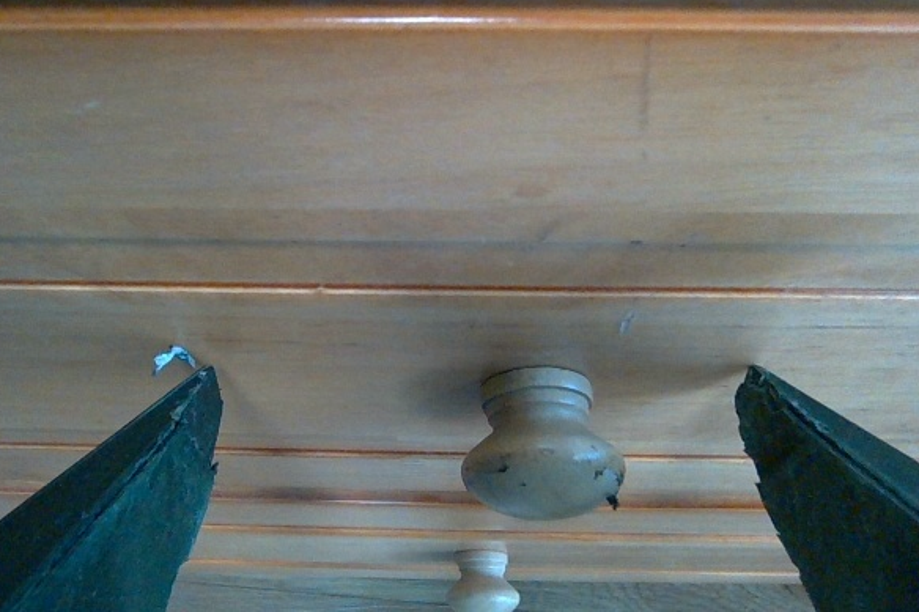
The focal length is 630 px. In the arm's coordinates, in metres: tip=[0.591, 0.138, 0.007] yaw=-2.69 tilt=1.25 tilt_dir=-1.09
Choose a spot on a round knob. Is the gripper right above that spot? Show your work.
Round knob: pixel (542, 441)
Where the gripper would land: (468, 382)
Gap right in the image ≈ 0.010 m
Gap up in the image ≈ -0.011 m
Image right, in the arm's axes = (cos(yaw), sin(yaw)) = (cos(-2.69), sin(-2.69)) = (-0.900, -0.436)
Image up, in the arm's axes = (-sin(yaw), cos(yaw)) = (0.436, -0.900)
Move = gap right × image right + gap up × image up = 0.010 × (-0.900, -0.436) + (-0.011) × (0.436, -0.900) = (-0.014, 0.006) m
Target = tip + move = (0.591, 0.138) + (-0.014, 0.006) = (0.577, 0.144) m
Distance to move = √((-0.014)² + 0.006²) = 0.015 m
Lined up (within 0.02 m)? 0.015 < 0.02, so yes
